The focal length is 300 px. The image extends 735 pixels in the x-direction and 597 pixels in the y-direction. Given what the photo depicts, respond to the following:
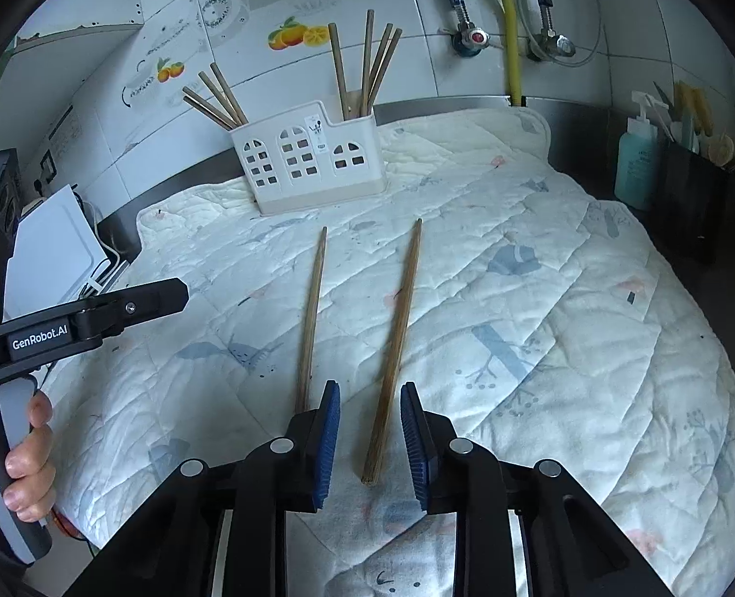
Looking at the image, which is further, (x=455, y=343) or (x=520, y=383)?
(x=455, y=343)

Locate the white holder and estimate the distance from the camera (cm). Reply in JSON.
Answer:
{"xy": [315, 165], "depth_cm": 35.3}

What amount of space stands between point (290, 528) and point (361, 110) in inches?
15.26

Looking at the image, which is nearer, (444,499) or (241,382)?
(444,499)

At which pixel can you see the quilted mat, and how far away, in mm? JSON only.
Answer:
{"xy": [538, 286], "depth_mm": 182}

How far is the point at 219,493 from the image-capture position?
0.060 metres

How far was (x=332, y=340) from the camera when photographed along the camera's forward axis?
0.619ft

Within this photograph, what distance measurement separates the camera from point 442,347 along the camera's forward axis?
0.162 m

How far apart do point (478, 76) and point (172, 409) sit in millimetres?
544

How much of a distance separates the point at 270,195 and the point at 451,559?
43.5 cm

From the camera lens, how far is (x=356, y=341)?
0.183 m

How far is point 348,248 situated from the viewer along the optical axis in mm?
276

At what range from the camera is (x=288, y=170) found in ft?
1.187

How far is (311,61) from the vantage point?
0.346 meters

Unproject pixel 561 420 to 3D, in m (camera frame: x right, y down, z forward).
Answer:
(0.092, 0.056, 0.110)

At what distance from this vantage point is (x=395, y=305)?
200 mm

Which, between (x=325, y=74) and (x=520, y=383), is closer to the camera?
(x=520, y=383)

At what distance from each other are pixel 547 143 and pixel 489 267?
0.326m

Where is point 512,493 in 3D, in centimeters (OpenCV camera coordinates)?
(3.9, 5.1, 6.0)
